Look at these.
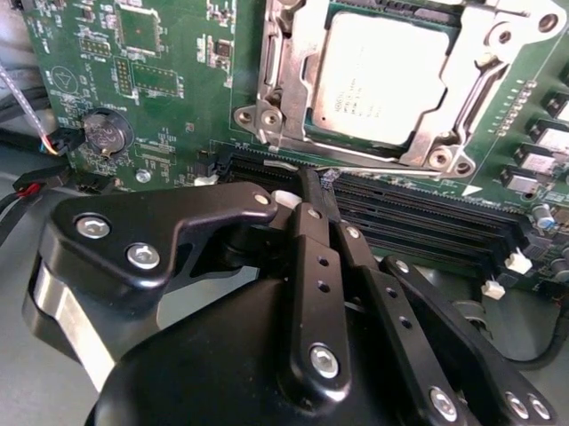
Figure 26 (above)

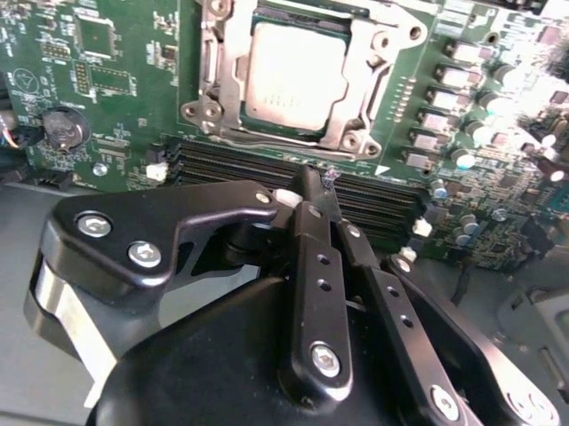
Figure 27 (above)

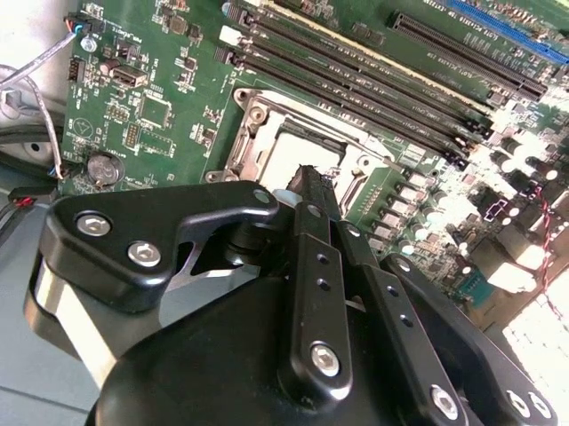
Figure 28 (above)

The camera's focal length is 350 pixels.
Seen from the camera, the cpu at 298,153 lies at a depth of 20.8 cm.
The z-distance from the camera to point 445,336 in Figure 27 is 9.7 cm.
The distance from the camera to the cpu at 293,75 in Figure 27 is 15.4 cm.
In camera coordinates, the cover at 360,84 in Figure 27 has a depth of 15.5 cm.
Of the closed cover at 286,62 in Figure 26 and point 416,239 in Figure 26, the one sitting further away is point 416,239 in Figure 26.
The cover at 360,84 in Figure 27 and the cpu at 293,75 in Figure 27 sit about 3.0 cm from each other.
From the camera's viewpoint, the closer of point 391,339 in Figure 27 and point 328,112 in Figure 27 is point 391,339 in Figure 27.
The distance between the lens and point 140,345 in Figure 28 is 6.0 cm.
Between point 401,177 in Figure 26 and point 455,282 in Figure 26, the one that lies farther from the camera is point 455,282 in Figure 26.
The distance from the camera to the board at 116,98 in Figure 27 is 17.7 cm.
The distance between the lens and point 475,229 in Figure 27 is 20.0 cm.
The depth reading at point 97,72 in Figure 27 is 17.0 cm.
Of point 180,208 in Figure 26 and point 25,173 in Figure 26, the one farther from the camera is point 25,173 in Figure 26.
